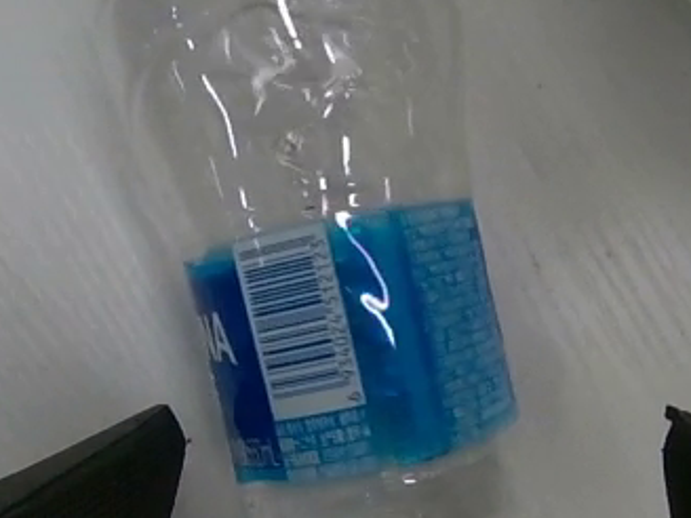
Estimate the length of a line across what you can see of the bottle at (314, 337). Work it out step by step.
True size: about 5.4 cm
Edges: (210, 360), (492, 299)
Size in pixels = sqrt((492 - 210)^2 + (360 - 299)^2) = 289 px
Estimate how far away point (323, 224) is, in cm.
13.8
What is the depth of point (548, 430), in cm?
20.1
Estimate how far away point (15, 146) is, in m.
0.181
